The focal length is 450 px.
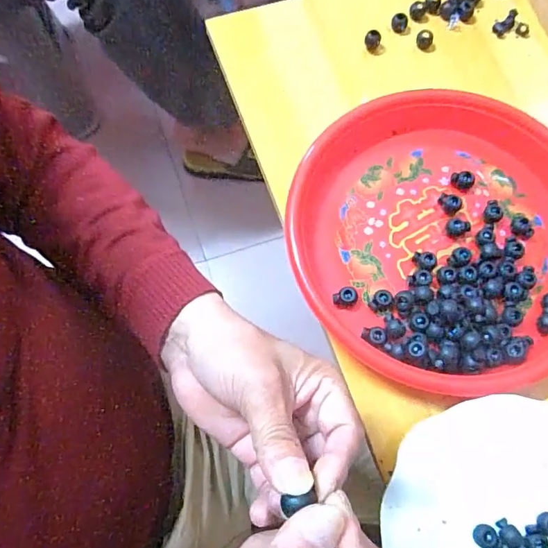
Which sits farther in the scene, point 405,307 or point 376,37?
point 376,37

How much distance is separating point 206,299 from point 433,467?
0.196m

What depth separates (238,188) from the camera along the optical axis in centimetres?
98.3

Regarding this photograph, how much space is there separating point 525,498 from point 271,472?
217 mm

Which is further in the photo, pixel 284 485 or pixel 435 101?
pixel 435 101

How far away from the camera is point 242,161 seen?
94.2 centimetres

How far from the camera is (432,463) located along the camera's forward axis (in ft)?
0.989

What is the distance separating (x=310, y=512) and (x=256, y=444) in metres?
0.044

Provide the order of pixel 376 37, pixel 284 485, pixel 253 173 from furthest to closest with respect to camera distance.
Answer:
pixel 253 173 → pixel 376 37 → pixel 284 485

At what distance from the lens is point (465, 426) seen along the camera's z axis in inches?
12.06

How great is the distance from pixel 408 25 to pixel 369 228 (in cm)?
22.8

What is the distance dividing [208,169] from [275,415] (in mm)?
841

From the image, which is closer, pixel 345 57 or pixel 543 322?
pixel 543 322

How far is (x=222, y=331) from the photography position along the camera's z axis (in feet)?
0.839

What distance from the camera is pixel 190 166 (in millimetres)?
1005

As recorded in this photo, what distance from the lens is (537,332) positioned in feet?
1.124

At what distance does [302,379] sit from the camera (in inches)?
9.71

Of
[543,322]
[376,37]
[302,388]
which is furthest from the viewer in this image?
[376,37]

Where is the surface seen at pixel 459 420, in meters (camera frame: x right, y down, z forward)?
(0.132, 0.105, 0.306)

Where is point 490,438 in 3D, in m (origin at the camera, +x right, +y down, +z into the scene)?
(0.156, 0.118, 0.308)

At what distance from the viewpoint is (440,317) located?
0.332 m

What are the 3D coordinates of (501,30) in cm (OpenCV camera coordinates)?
(22.4, -23.7, 45.5)

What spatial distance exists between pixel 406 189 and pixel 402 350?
14.5 centimetres
